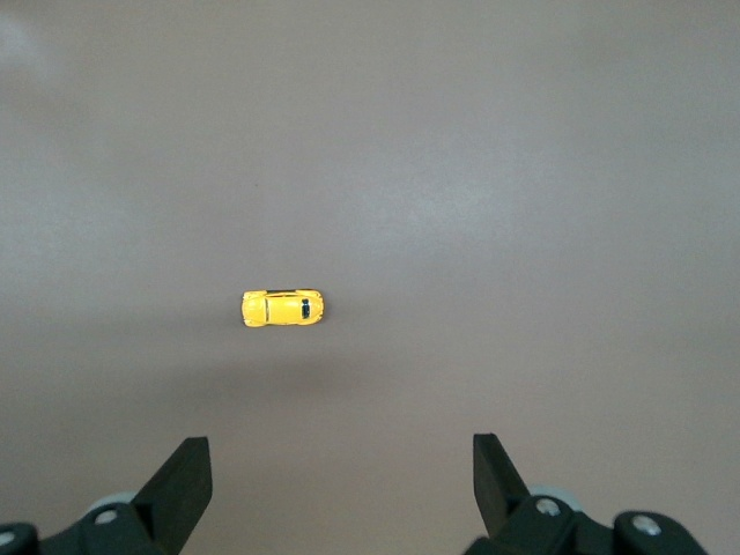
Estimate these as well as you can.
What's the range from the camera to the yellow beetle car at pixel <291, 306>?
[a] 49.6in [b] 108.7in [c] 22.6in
c
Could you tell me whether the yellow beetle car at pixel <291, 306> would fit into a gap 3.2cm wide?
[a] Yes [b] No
b
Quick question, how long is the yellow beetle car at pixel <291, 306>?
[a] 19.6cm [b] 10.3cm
b
